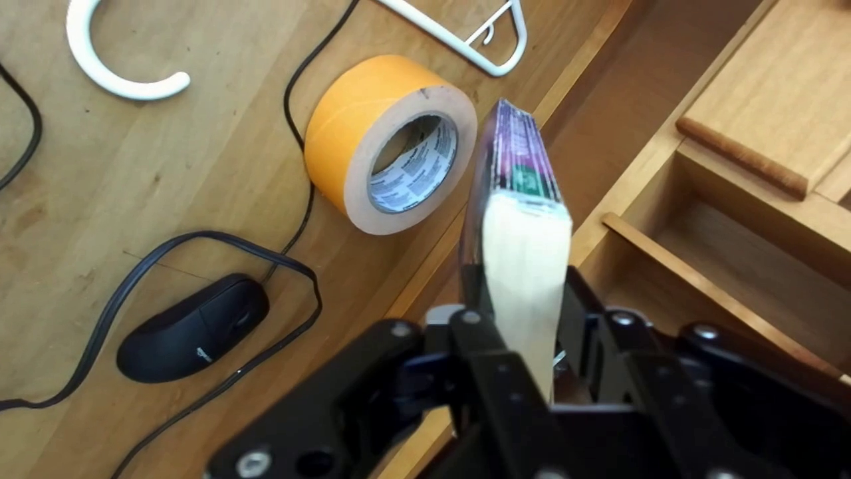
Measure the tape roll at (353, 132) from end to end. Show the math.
True span ≈ 10.8 cm
Opposite edges: (341, 211), (433, 73)
Span in pixels = √((433 - 341)² + (211 - 73)²) = 166 px
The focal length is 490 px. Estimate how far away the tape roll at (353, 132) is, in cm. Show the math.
Depth = focal length · true span / span in pixels = 490 · 10.8 / 166 = 31.9 cm
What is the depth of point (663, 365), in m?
0.100
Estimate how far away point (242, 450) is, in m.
0.083
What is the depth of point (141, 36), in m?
0.228
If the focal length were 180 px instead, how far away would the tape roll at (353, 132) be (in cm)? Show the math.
Depth = focal length · true span / span in pixels = 180 · 10.8 / 166 = 11.7 cm
